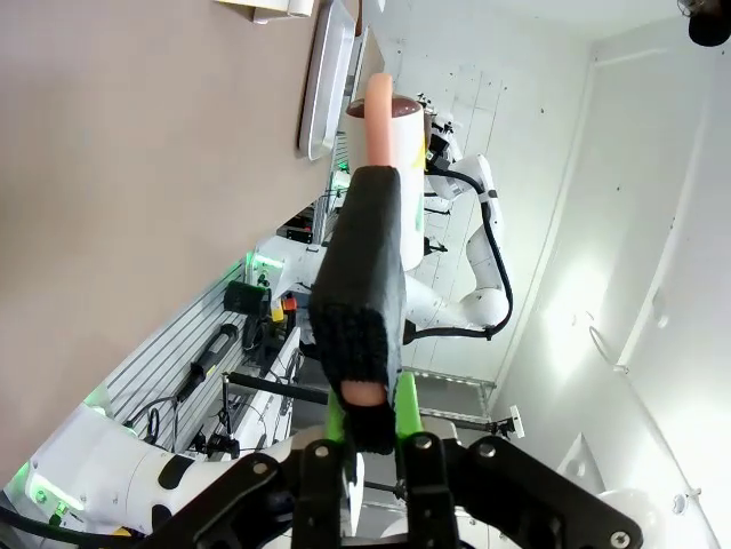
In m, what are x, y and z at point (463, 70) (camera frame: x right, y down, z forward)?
(0.857, -2.150, 3.488)

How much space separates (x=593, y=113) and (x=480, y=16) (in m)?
1.429

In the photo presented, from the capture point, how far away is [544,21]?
124.80 inches

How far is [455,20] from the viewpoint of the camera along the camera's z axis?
3303 mm

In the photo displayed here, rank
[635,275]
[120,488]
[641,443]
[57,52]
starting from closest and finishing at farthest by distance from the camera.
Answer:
[57,52] → [120,488] → [641,443] → [635,275]

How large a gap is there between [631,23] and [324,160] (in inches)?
123.82

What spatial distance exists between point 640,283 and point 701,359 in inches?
32.01

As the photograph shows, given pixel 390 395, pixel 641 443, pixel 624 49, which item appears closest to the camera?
pixel 390 395

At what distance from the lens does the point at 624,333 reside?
2419mm

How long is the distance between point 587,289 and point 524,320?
1300 millimetres

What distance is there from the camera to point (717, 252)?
162.1 cm

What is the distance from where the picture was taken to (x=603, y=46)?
118.69 inches

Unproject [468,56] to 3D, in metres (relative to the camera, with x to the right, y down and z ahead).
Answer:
(0.912, -2.281, 3.427)

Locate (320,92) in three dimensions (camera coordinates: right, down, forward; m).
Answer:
(-0.120, -0.460, 0.853)

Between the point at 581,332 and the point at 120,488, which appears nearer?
the point at 120,488

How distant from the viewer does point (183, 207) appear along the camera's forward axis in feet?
1.358

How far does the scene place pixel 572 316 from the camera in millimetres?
3220

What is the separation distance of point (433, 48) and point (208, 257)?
3.813 metres

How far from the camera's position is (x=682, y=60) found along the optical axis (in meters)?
1.876

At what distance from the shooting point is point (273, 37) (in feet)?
1.678

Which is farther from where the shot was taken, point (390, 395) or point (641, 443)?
point (641, 443)

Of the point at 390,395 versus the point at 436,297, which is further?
the point at 436,297

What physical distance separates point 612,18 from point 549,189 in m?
1.831
